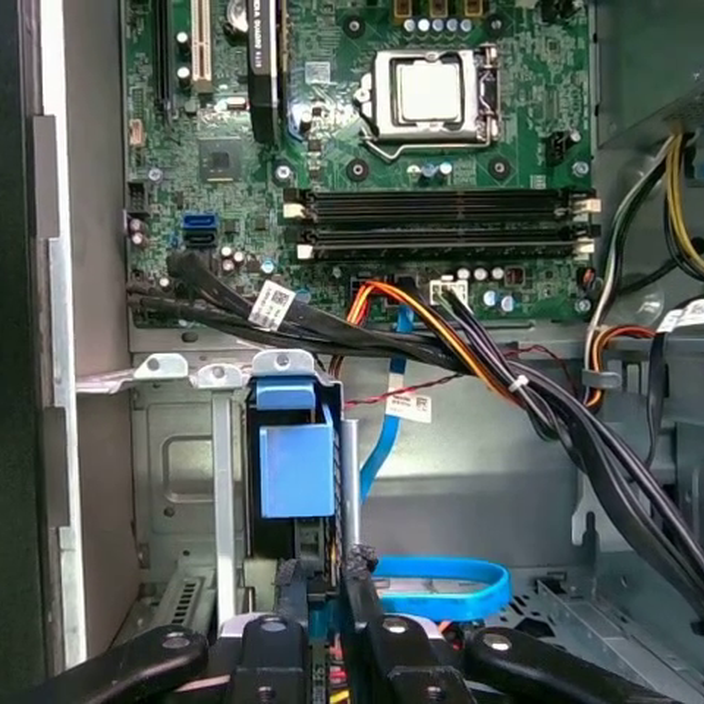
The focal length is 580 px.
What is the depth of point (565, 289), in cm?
30.6
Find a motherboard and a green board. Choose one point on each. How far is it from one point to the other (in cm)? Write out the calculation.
Motherboard: pixel (326, 145), depth ≈ 30.0 cm
Green board: pixel (541, 57), depth ≈ 30.2 cm
Offset across the image ≈ 12.3 cm
Depth offset = 30.2 − 30.0 = 0.2 cm
Total distance = √(offset across the image² + depth offset²) = √(12.3² + 0.2²) = 12.3 cm
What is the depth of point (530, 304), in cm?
30.6
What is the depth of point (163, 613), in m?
0.27
